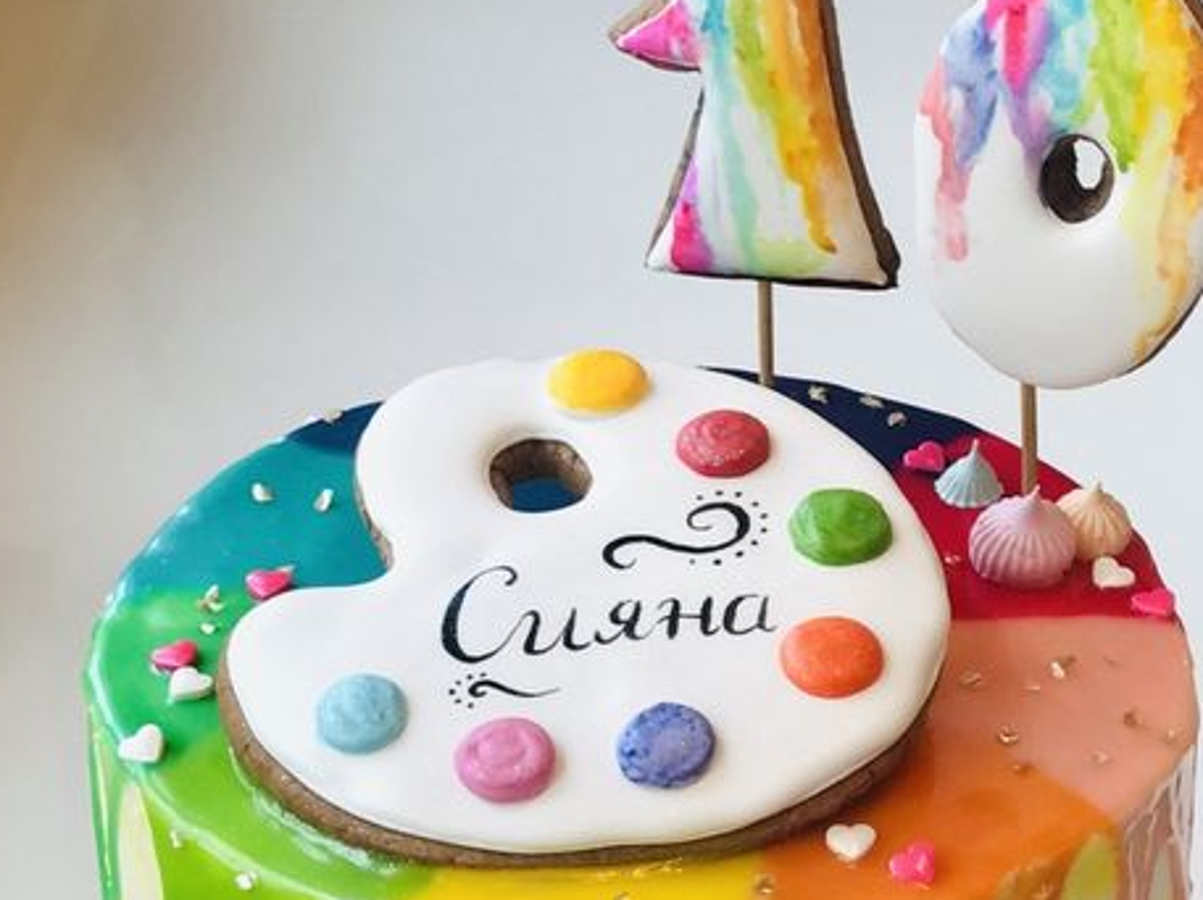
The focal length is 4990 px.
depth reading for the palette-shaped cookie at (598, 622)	78.8cm
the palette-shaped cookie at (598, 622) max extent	11.5cm
